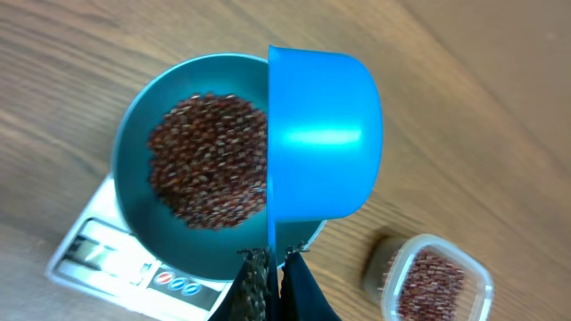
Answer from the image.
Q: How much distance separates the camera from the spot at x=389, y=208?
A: Roughly 39.4 cm.
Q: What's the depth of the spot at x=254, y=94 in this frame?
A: Roughly 26.0 cm.
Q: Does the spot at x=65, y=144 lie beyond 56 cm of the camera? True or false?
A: False.
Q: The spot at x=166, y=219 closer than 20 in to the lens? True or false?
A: True.
